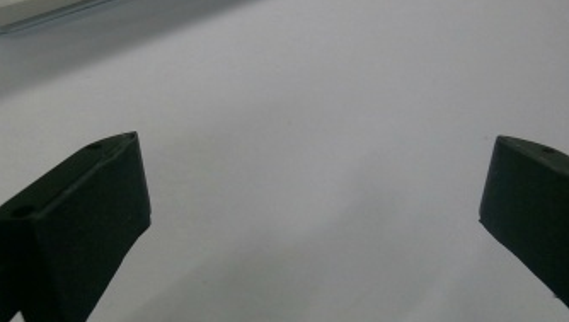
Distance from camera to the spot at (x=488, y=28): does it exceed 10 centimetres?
Yep.
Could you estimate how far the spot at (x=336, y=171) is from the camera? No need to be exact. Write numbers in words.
Sixteen centimetres.
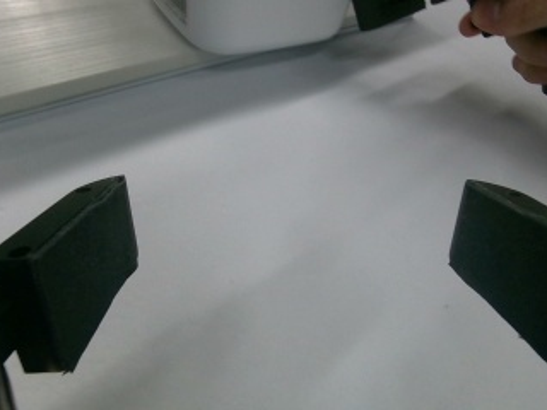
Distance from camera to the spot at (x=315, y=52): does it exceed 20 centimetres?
Yep.
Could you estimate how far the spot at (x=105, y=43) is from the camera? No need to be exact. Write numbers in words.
Twenty-two centimetres.
